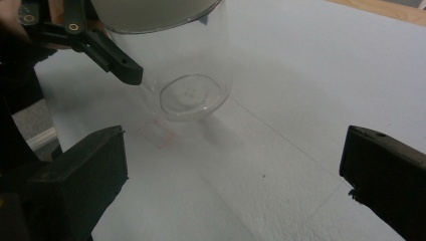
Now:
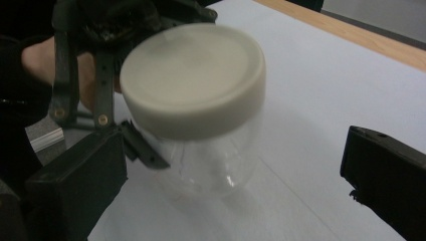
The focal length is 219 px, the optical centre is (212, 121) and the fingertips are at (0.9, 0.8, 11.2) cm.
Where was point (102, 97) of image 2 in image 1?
[72, 6]
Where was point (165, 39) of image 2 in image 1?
out of view
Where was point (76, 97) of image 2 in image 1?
[46, 8]
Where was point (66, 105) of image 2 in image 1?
[35, 12]
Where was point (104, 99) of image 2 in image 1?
[74, 8]
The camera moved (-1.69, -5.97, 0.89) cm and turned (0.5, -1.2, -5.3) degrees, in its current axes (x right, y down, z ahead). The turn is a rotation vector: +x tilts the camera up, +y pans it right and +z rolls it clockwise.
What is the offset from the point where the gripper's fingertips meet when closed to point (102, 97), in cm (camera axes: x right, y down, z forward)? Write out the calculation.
Same point in image 1: (72, 6)
Lens distortion: small
Without the rotation = (72, 6) rotated by (-0.5, 1.2, 5.3) degrees = (90, -2)
Shift in y = -2 − 97 = -99 px
Pixels from centre = -2 − 121 = -123 px
Depth = (focal length × move down − pixels from centre × move ahead) / shift = (219 × (-5.97) − (-123) × 0.89) / (-99) = (-1307.43 − (-109.47)) / (-99) = -1197.96 / (-99) = 12.1 cm
Right of the camera = (x − centre x) × depth / focal length = (102 − 212) × 12.1 / 219 = -6.1 cm
Down from the camera = (y − centre y) × depth / focal length = (97 − 121) × 12.1 / 219 = -1.3 cm
Offset = (right, down, depth) − fingertips = (-6.1, -1.3, 12.1) − (0.9, 0.8, 11.2) = (-7.0, -2.1, 0.9) cm
Would closing now pinch that exact spot? no
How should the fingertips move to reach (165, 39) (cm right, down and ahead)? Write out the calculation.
Same point in image 1: out of view, so can't triangulate
Depth by eye ≈ 13.6 cm
Right of the camera = (x − centre x) × depth / focal length = (165 − 212) × 13.6 / 219 = -2.9 cm
Down from the camera = (y − centre y) × depth / focal length = (39 − 121) × 13.6 / 219 = -5.1 cm
Offset = (right, down, depth) − fingertips = (-2.9, -5.1, 13.6) − (0.9, 0.8, 11.2) = (-3.8, -5.9, 2.4) cm
Would closing now pinch that exact spot? no
